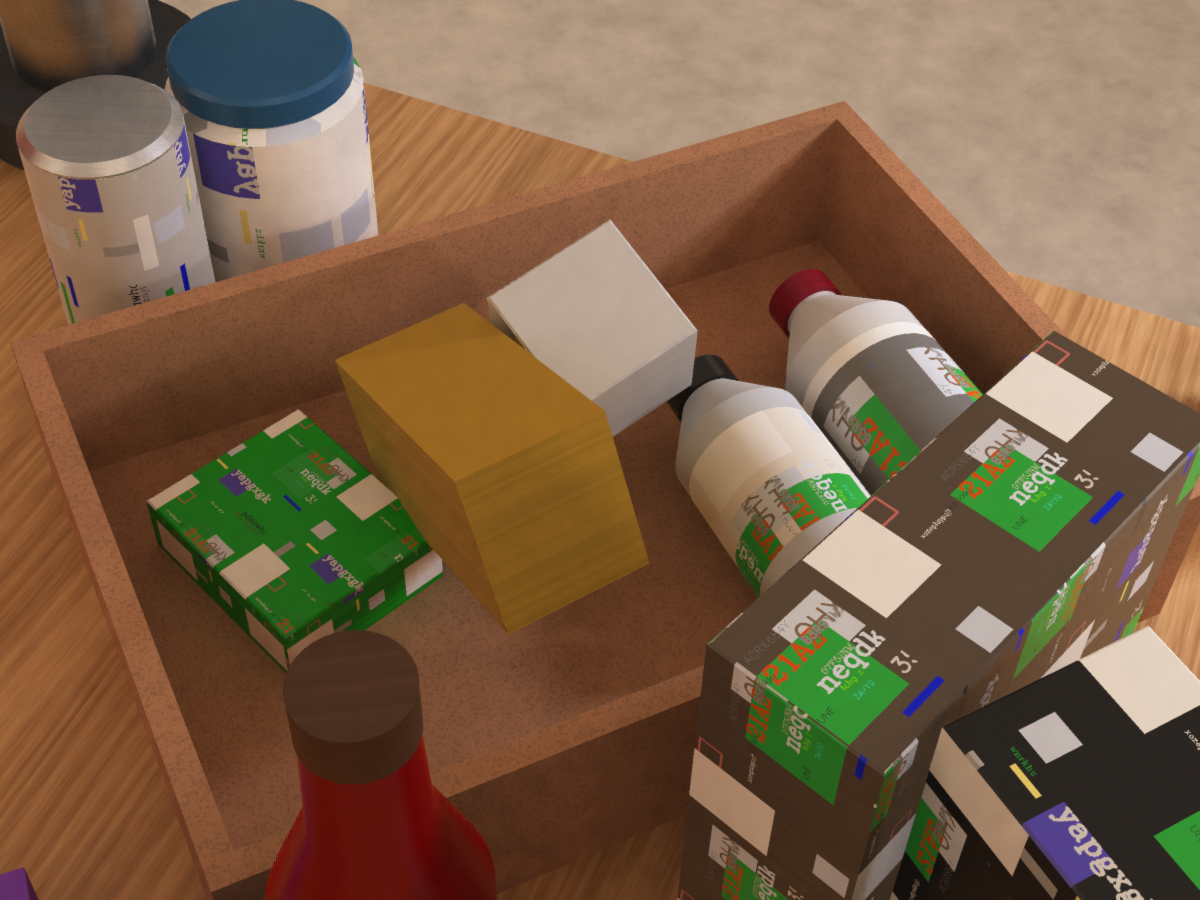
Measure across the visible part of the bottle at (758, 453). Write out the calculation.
Real size ≈ 5.7 cm
Edges: (694, 502), (808, 415)
Apparent size = √((808 − 694)² + (502 − 415)²) = 143 px
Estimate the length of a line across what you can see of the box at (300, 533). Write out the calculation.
Real size ≈ 7.9 cm
Edges: (211, 596), (378, 480)
Apparent size = √((378 − 211)² + (596 − 480)²) = 203 px
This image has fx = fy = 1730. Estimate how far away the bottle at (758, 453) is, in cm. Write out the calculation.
Distance = focal length × real size ÷ apparent size = 1730 × 5.7 ÷ 143 = 69.0 cm
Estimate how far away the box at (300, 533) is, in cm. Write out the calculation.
Distance = focal length × real size ÷ apparent size = 1730 × 7.9 ÷ 203 = 67.3 cm
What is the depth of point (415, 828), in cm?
41.0
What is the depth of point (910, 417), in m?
0.672
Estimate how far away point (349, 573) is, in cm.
65.6
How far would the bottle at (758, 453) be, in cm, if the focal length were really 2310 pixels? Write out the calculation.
Distance = focal length × real size ÷ apparent size = 2310 × 5.7 ÷ 143 = 92.1 cm
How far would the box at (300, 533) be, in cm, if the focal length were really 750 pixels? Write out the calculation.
Distance = focal length × real size ÷ apparent size = 750 × 7.9 ÷ 203 = 29.2 cm
